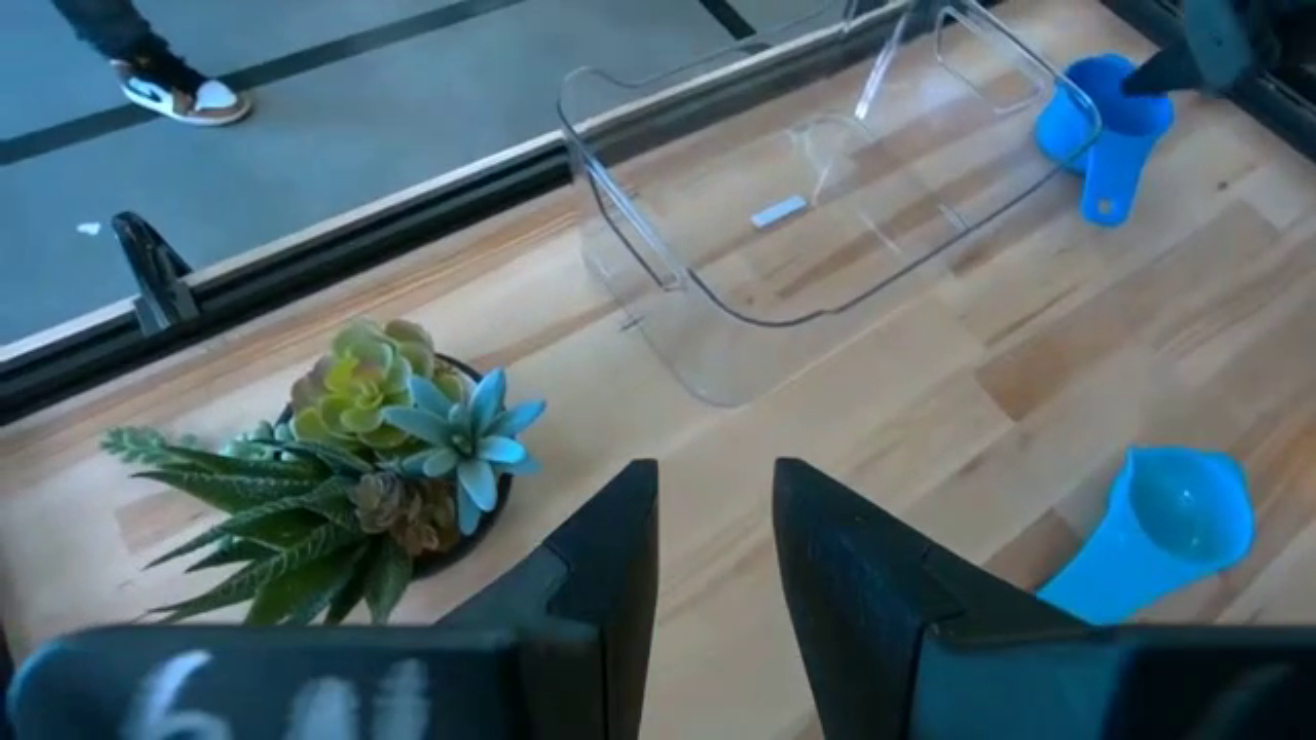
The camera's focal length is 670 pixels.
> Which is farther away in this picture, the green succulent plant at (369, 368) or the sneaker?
The sneaker
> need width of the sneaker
124 millimetres
